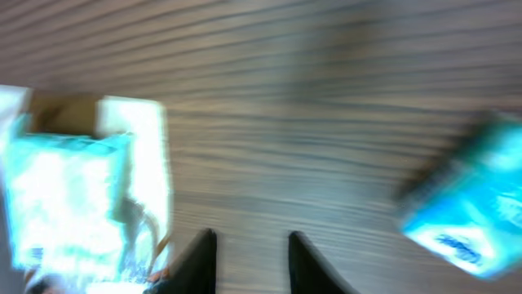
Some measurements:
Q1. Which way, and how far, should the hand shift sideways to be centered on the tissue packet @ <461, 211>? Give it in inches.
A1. Right 3.8 inches.

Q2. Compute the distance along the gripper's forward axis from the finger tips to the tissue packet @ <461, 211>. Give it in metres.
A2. ~0.031 metres.

